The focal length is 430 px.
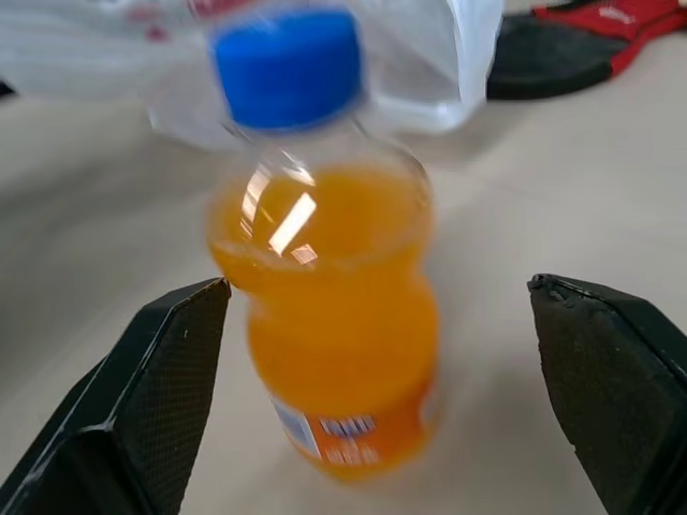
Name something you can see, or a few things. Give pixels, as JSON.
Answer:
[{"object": "bottle", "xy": [332, 322]}]

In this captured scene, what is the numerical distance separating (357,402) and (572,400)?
0.187ft

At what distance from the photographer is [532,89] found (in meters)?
0.316

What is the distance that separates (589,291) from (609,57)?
1.090ft

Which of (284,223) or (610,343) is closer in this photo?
(610,343)

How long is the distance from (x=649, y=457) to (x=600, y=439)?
0.036ft

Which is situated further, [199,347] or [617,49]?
[617,49]

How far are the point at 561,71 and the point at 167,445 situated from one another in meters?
0.362

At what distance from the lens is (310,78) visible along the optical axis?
0.076 metres

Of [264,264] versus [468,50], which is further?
[468,50]

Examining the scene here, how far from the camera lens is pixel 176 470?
0.069m

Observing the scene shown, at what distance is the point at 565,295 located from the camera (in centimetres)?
8.5

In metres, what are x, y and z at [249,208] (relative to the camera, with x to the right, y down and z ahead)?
(-0.020, -0.011, 0.098)

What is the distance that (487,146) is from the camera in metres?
0.290

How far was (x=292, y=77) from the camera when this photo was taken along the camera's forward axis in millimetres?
75

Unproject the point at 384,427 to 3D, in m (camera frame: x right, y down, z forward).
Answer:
(0.014, 0.052, 0.129)

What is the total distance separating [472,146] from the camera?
292 millimetres

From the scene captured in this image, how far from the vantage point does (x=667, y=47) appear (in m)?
0.346
